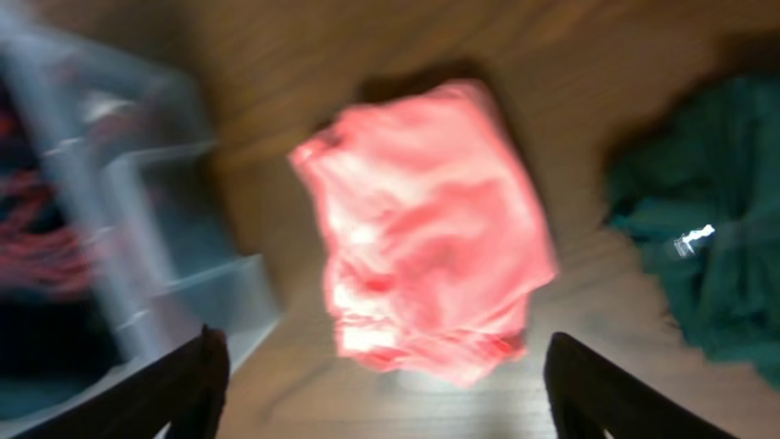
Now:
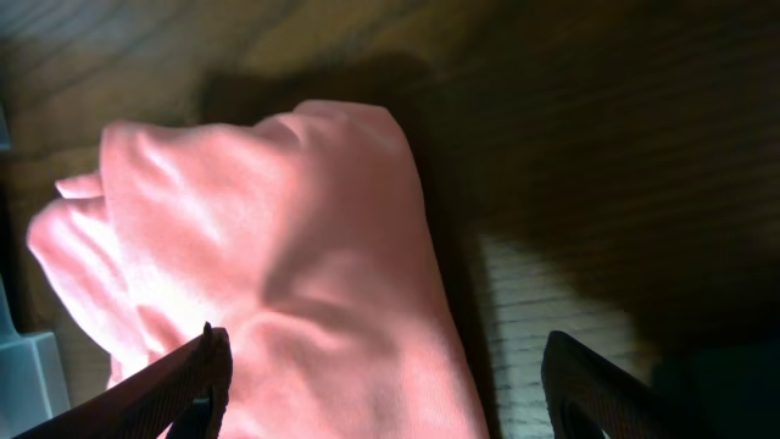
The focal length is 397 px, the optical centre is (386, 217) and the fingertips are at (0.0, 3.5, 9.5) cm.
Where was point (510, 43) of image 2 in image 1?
[526, 42]
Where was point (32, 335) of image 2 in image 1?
[249, 256]
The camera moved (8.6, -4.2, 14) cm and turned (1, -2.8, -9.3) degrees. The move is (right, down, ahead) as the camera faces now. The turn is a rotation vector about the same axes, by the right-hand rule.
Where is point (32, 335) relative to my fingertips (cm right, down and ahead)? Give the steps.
In image 1: (249, 256)
Lens distortion: small
Corrected for the turn = (249, 256) rotated by (-1, 2.8, 9.3) degrees = (265, 242)
Parallax in x = 265 − 32 = 233 px
Pixels from centre = 265 − 386 = -121 px
Depth = (focal length × move right − pixels from centre × move ahead) / parallax = (397 × 8.6 − (-121) × 14) / 233 = (3414.2 − (-1694)) / 233 = 5108.2 / 233 = 21.9 cm
Right of the camera ≈ -19.8 cm
Down from the camera ≈ 6.6 cm
Offset = (right, down, depth) − fingertips = (-19.8, 6.6, 21.9) − (0.0, 3.5, 9.5) = (-19.8, 3.1, 12.4) cm
Between the fingers? no
